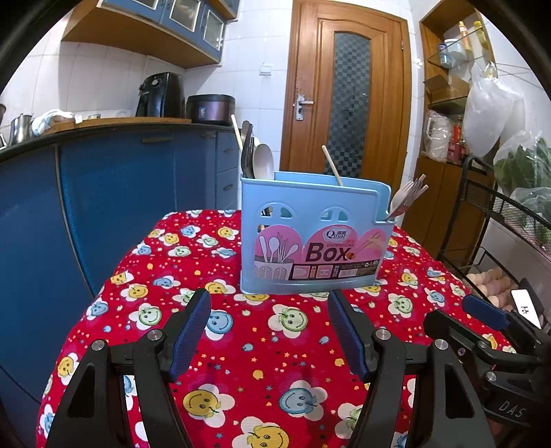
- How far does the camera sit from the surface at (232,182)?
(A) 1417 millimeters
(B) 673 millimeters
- A
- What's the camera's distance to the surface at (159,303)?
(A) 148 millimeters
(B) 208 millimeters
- B
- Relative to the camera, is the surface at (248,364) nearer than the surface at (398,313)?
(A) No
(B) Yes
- B
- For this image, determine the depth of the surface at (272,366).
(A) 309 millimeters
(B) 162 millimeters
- B
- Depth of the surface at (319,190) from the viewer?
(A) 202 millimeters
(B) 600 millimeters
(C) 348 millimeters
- A
